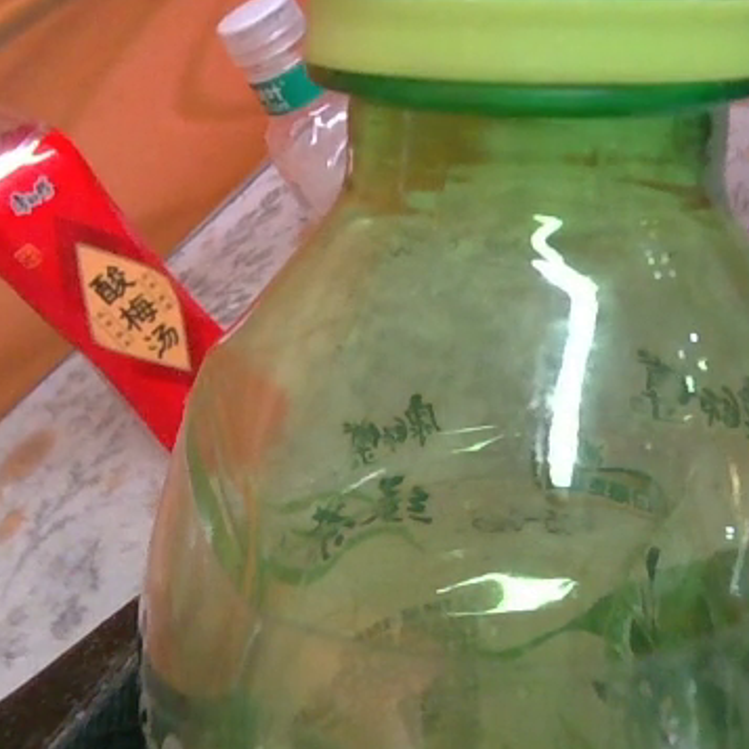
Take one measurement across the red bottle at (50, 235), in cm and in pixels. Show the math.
Physical size ≈ 5.3 cm
Edges: (5, 280), (101, 186)
Apparent size = sqrt((101 - 5)^2 + (280 - 186)^2) = 134 px
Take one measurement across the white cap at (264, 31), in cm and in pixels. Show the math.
Physical size ≈ 3.7 cm
Edges: (249, 0), (284, 70)
Apparent size = sqrt((284 - 249)^2 + (70 - 0)^2) = 78 px
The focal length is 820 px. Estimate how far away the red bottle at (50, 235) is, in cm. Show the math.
Distance from the camera = focal length * physical size / apparent size = 820 * 5.3 / 134 = 32.4 cm
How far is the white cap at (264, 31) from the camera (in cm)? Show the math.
Distance from the camera = focal length * physical size / apparent size = 820 * 3.7 / 78 = 38.9 cm
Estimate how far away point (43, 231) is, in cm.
32.1
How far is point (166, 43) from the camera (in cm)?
63.6
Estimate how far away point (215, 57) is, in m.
0.67
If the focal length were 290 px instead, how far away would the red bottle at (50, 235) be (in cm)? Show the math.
Distance from the camera = focal length * physical size / apparent size = 290 * 5.3 / 134 = 11.5 cm
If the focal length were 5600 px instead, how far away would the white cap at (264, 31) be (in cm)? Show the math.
Distance from the camera = focal length * physical size / apparent size = 5600 * 3.7 / 78 = 265.6 cm
